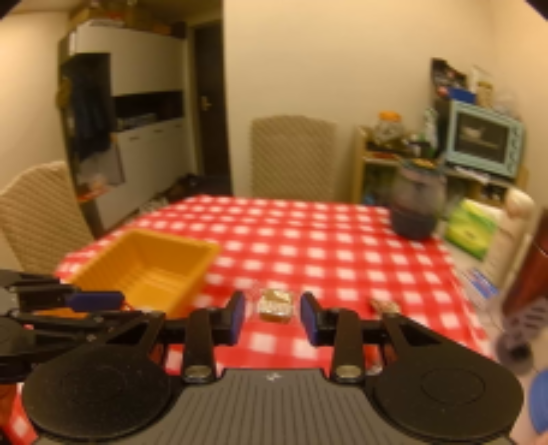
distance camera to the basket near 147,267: 17.5 inches.
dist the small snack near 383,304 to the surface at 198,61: 137.0 inches.
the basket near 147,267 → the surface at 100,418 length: 18.1 inches.
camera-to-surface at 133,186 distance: 87.1 inches.
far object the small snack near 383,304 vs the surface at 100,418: The small snack near 383,304.
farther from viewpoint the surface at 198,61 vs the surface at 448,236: The surface at 198,61.
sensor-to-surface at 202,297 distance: 15.0 inches.
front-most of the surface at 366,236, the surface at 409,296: The surface at 409,296.
